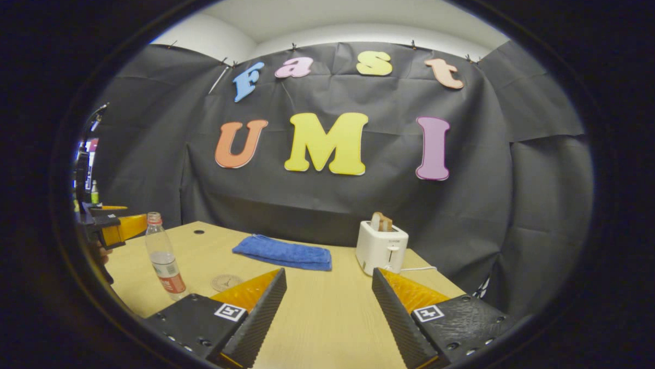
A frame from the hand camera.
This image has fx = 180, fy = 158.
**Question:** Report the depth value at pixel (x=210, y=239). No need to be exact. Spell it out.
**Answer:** Sixty centimetres.

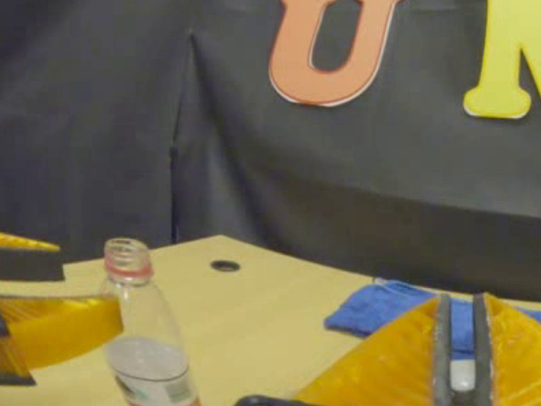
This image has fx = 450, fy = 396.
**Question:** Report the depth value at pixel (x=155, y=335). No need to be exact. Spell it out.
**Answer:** Twenty-seven centimetres.

